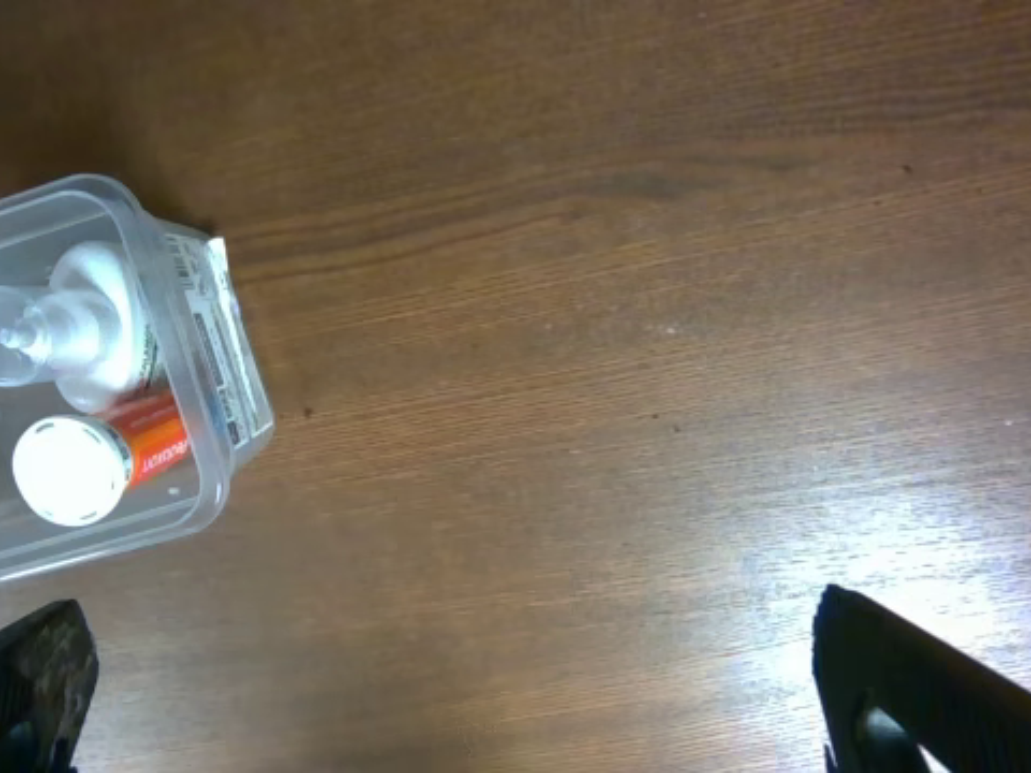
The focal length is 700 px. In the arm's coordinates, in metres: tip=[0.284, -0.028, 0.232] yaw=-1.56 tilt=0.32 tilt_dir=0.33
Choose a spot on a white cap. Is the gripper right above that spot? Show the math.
White cap: pixel (71, 458)
Where the gripper would land: (481, 393)
Gap right in the picture ≈ -0.118 m
Gap up in the picture ≈ -0.003 m
Picture right, in the arm's axes = (cos(yaw), sin(yaw)) = (cos(-1.56), sin(-1.56)) = (0.011, -1.000)
Picture up, in the arm's axes = (-sin(yaw), cos(yaw)) = (1.000, 0.011)
Move = gap right × picture right + gap up × picture up = -0.118 × (0.011, -1.000) + (-0.003) × (1.000, 0.011) = (-0.004, 0.118) m
New position = tip + move = (0.284, -0.028) + (-0.004, 0.118) = (0.280, 0.090) m
Length of the move = √((-0.004)² + 0.118²) = 0.118 m
Lined up (within 0.02 m)? 0.118 ≥ 0.02, so no
